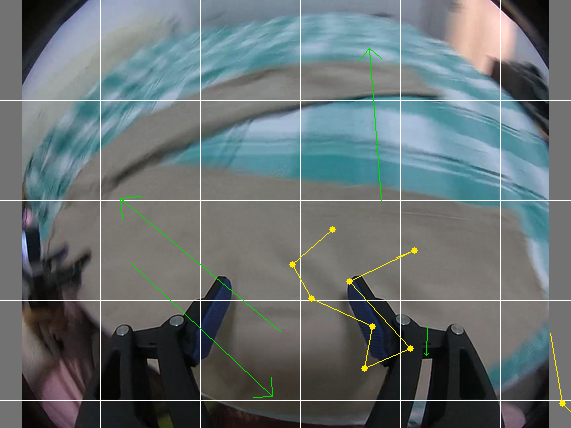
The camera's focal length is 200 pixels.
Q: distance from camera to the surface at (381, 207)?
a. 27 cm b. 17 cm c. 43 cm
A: b. 17 cm
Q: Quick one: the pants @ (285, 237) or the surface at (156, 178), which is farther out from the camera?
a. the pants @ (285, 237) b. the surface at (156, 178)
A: b. the surface at (156, 178)
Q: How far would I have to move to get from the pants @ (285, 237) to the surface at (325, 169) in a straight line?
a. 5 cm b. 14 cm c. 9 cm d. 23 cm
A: c. 9 cm
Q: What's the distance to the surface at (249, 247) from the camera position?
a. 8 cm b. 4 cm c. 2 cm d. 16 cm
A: d. 16 cm
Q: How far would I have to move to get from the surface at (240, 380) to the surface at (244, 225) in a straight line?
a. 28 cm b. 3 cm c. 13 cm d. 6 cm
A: c. 13 cm
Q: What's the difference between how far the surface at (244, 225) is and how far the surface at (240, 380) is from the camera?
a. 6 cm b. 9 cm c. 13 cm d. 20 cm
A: a. 6 cm
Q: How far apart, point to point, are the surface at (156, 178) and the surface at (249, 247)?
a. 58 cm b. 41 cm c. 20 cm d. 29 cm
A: c. 20 cm
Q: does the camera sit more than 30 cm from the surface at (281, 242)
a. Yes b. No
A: b. No
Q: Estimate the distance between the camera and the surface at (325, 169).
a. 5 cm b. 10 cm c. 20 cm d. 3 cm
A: c. 20 cm
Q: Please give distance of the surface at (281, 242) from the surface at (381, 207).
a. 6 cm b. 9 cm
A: b. 9 cm
